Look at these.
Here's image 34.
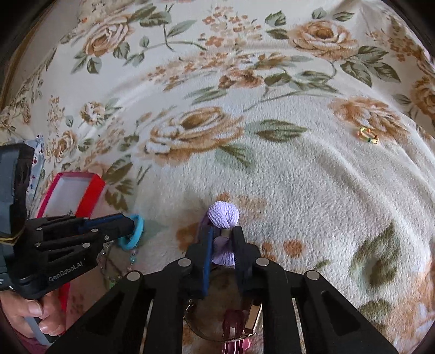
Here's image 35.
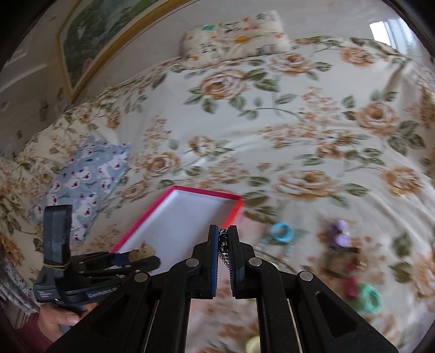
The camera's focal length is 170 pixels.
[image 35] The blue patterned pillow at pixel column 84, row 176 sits 544 millimetres from the camera.
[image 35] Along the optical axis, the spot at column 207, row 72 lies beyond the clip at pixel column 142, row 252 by 303 millimetres.
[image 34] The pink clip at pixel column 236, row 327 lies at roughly 83 millimetres from the camera.
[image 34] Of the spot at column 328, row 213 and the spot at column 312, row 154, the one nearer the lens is the spot at column 328, row 213.
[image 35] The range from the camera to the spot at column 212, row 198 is 406 millimetres.
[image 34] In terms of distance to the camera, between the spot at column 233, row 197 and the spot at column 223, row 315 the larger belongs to the spot at column 233, row 197.
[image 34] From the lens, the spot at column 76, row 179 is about 244 millimetres away.
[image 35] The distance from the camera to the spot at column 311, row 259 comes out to 214 millimetres.
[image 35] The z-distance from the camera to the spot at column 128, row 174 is 718 millimetres.
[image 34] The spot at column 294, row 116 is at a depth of 182 millimetres.
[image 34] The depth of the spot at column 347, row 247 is 92 millimetres.
